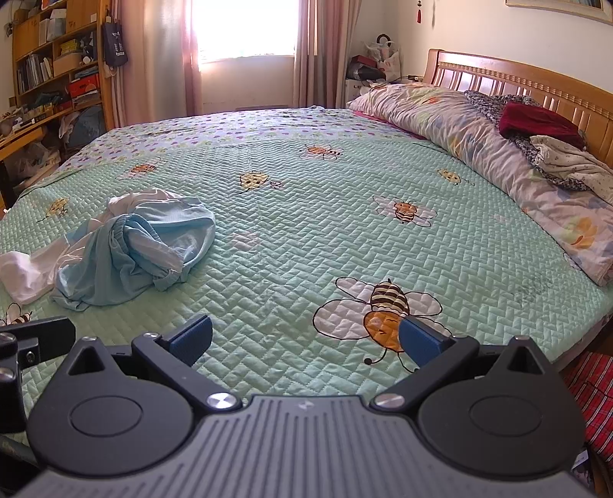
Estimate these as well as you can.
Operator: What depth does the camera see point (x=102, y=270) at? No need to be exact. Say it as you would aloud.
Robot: Thirty-three centimetres.
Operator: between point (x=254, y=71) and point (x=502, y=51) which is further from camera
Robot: Point (x=254, y=71).
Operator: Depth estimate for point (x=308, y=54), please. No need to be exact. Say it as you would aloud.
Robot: Two hundred eight centimetres.
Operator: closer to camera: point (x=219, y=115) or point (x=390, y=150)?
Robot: Point (x=390, y=150).
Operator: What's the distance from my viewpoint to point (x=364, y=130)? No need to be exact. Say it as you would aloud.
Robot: One hundred twenty centimetres.
